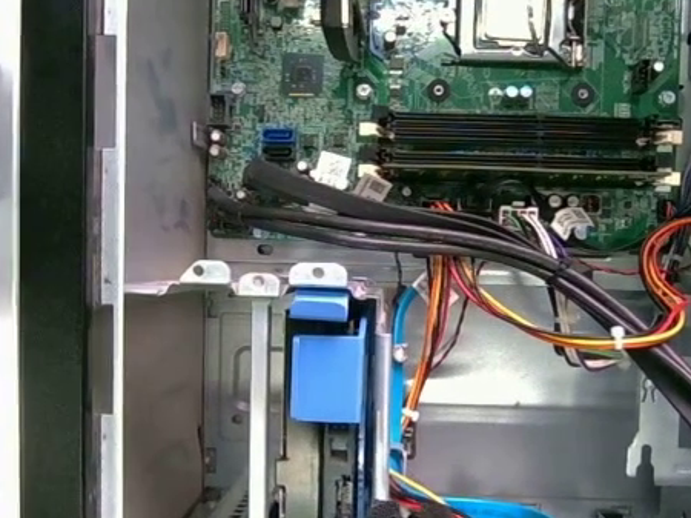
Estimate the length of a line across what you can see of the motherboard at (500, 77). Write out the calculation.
True size ≈ 24.4 cm
Edges: (210, 72), (678, 81)
Size in pixels = √((678 − 210)² + (81 − 72)²) = 468 px
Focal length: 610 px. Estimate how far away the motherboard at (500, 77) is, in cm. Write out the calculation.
Distance = focal length × true size ÷ size in pixels = 610 × 24.4 ÷ 468 = 31.8 cm
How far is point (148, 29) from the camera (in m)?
0.247
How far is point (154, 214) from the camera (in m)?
0.259
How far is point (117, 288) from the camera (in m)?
0.173
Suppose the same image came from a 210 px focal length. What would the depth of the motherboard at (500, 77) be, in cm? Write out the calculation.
Distance = focal length × true size ÷ size in pixels = 210 × 24.4 ÷ 468 = 10.9 cm
